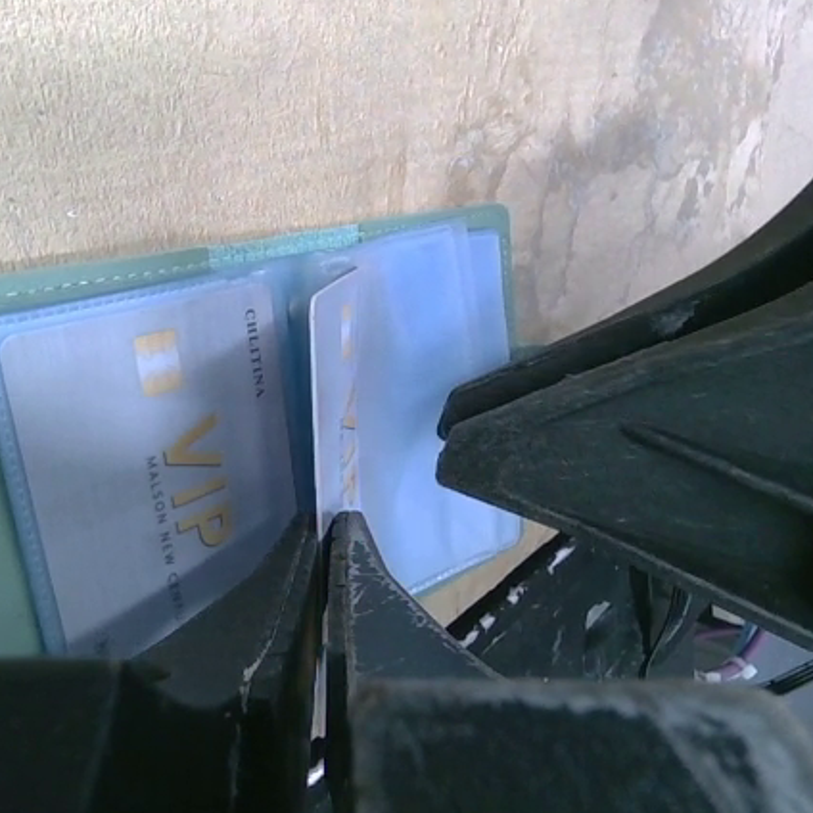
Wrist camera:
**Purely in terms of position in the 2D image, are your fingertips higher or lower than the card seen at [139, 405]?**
lower

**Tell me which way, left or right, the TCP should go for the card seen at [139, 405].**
left

